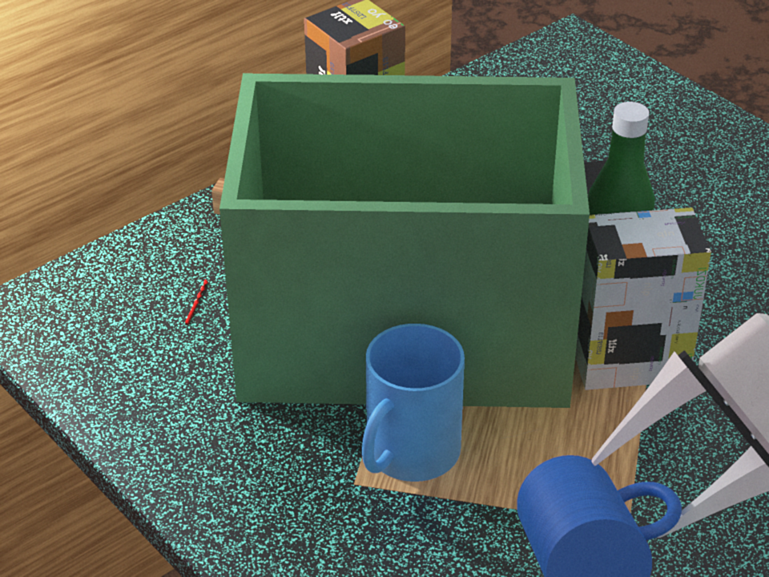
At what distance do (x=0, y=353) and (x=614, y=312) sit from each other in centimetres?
56.9

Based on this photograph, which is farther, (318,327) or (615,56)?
(615,56)

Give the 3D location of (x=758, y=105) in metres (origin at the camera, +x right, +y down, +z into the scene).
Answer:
(0.768, -0.376, 3.324)

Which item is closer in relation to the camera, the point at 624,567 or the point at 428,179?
the point at 624,567

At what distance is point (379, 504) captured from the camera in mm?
1365

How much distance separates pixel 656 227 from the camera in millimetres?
1402

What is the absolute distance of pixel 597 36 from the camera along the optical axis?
192.6cm

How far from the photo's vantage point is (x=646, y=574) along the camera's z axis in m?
1.102

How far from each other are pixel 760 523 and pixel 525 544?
0.652ft

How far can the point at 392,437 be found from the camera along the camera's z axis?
53.39 inches

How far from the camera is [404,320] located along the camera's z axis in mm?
1388

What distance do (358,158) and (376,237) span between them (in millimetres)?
197

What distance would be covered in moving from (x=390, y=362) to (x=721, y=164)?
52.7 cm

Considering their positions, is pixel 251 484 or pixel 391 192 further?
pixel 391 192

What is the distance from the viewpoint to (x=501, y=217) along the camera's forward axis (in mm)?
1313

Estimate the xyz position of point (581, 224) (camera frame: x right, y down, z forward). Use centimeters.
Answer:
(16.0, -5.2, 131.5)

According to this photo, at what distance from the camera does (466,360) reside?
1.417 meters
